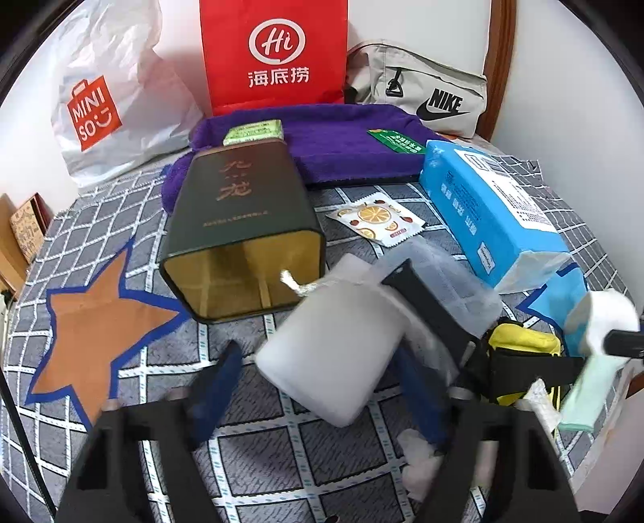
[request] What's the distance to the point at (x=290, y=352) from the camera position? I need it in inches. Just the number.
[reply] 4
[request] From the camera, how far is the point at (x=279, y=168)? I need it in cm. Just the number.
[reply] 14
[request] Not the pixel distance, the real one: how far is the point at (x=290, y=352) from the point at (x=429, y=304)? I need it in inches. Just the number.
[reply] 3
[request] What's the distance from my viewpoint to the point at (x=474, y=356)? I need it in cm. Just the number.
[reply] 11
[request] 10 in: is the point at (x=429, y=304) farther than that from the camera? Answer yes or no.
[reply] No
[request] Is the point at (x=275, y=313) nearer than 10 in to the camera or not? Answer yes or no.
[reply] Yes
